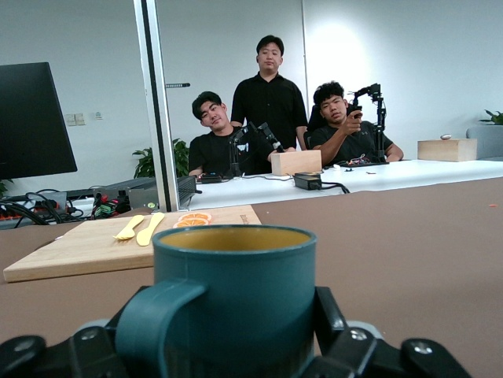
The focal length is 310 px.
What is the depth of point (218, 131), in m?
2.00
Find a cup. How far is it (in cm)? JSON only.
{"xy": [225, 311], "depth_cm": 10.7}
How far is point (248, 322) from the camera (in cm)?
10.8
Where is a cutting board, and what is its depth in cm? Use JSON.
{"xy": [88, 248], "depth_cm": 42.1}
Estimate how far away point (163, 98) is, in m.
0.61
